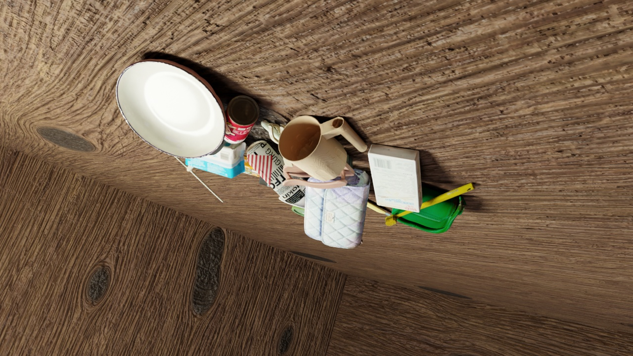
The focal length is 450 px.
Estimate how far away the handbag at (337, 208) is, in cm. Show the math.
Opposite edges: (354, 168), (354, 248)
Real size parallel to the image plane ~ 17.4 cm
Apparent size = 248 - 168 = 80 px
Distance = focal length * real size / apparent size = 450 * 17.4 / 80 = 97.9 cm
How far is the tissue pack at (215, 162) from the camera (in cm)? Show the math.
Opposite edges: (185, 162), (244, 159)
Real size parallel to the image plane ~ 12.8 cm
Apparent size = sqrt((244 - 185)**2 + (162 - 159)**2) = 59 px
Distance = focal length * real size / apparent size = 450 * 12.8 / 59 = 97.6 cm
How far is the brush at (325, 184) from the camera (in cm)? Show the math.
Opposite edges: (283, 183), (354, 172)
Real size parallel to the image plane ~ 14.3 cm
Apparent size = sqrt((354 - 283)**2 + (183 - 172)**2) = 72 px
Distance = focal length * real size / apparent size = 450 * 14.3 / 72 = 89.4 cm
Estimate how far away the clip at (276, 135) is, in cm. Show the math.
Opposite edges: (272, 123), (291, 166)
Real size parallel to the image plane ~ 8.9 cm
Apparent size = sqrt((291 - 272)**2 + (166 - 123)**2) = 47 px
Distance = focal length * real size / apparent size = 450 * 8.9 / 47 = 85.2 cm
